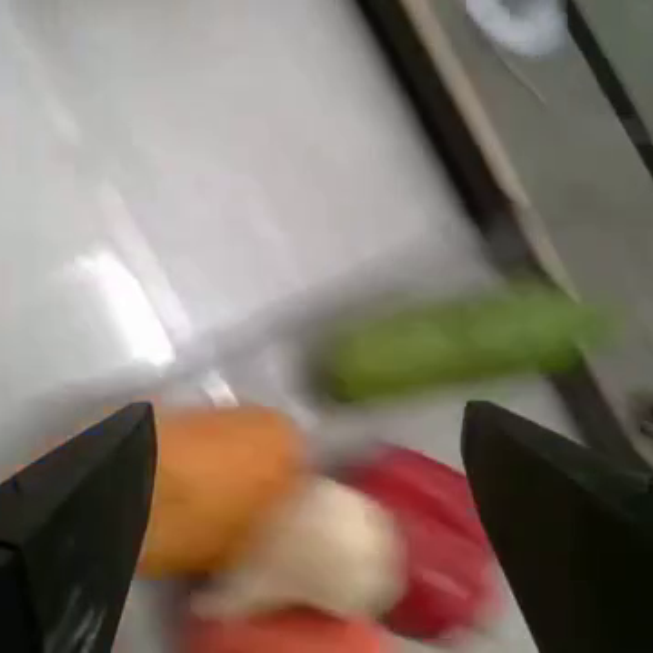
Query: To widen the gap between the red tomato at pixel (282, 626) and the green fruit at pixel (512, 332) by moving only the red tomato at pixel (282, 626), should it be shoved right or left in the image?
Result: left
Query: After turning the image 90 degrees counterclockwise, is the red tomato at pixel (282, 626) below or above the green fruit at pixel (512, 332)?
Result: below
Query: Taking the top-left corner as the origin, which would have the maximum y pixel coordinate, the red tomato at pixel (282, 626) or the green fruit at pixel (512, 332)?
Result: the red tomato
